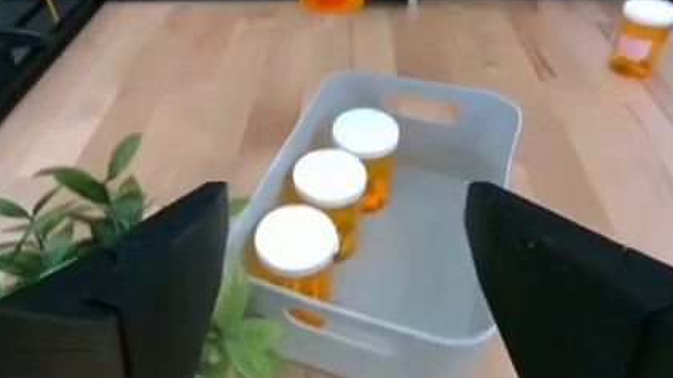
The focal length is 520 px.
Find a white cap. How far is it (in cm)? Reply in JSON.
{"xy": [297, 243], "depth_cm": 25.9}
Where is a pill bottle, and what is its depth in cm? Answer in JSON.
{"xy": [364, 129], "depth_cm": 33.8}
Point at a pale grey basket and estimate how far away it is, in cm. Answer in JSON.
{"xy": [402, 335], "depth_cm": 21.7}
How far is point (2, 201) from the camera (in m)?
0.213
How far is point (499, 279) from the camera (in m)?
0.090
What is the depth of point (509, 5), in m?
0.601
